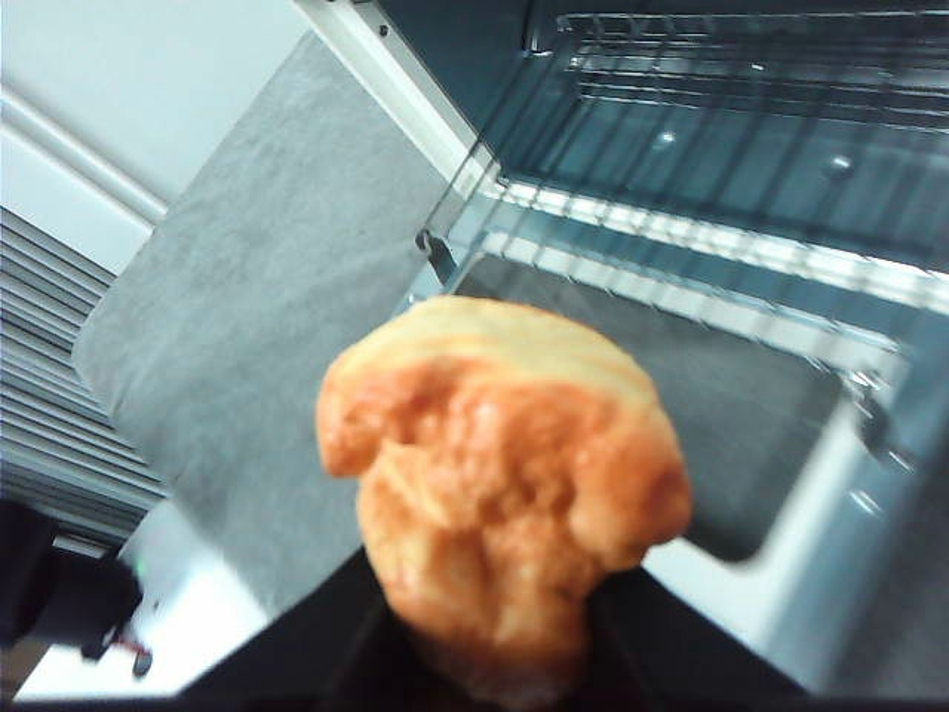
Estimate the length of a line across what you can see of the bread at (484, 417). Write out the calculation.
Actual size ≈ 5.1 cm
Endpoints: (429, 300), (586, 633)
Size in the image = √((586 - 429)² + (633 - 300)²) = 368 px
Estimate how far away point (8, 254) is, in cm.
115.7
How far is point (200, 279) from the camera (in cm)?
66.0
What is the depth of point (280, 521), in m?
0.446
